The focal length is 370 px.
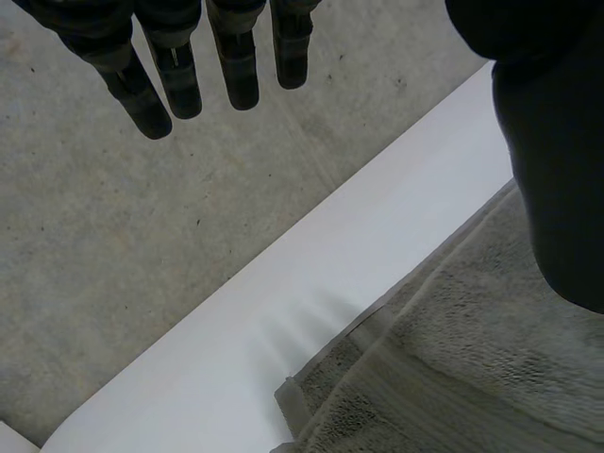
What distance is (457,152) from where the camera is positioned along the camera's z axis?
0.457 m

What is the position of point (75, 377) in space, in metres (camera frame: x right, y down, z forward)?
(-0.320, 0.208, 0.515)

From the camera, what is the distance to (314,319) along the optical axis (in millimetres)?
345

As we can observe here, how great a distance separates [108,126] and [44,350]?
0.314m

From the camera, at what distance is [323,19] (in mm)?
585

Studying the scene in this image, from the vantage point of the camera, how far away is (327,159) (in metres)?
0.617

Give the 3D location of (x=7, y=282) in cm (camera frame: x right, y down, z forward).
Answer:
(-38.0, 6.8, 47.1)

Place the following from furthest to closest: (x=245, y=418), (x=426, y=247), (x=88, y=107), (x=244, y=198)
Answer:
1. (x=244, y=198)
2. (x=88, y=107)
3. (x=426, y=247)
4. (x=245, y=418)

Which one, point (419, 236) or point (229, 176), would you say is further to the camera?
point (229, 176)

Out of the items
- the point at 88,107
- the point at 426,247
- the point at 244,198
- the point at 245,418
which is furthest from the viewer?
the point at 244,198

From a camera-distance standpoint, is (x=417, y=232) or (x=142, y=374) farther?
(x=142, y=374)

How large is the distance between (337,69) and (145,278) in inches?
17.45

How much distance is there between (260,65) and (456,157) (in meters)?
0.316

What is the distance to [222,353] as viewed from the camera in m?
0.399

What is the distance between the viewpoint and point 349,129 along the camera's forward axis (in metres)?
0.625

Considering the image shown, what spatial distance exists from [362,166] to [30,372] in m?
0.578

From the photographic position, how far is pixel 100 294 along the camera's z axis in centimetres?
51.4

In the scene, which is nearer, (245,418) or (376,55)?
(245,418)

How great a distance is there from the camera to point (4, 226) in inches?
18.21

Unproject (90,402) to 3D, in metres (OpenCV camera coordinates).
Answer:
(-0.295, 0.240, 0.509)

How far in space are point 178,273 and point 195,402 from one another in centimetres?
23.9

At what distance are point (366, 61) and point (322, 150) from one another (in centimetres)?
17.1

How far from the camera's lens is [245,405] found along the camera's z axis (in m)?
0.301
